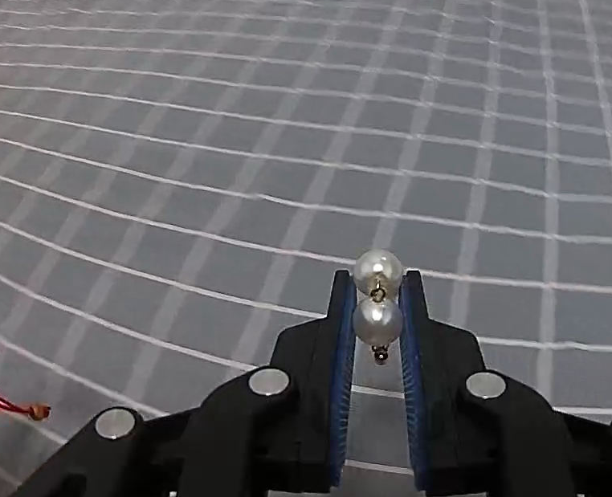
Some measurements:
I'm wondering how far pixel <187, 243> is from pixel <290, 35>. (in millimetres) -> 237 millimetres
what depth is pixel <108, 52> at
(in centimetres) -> 43.8 centimetres
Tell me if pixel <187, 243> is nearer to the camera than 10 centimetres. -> Nope
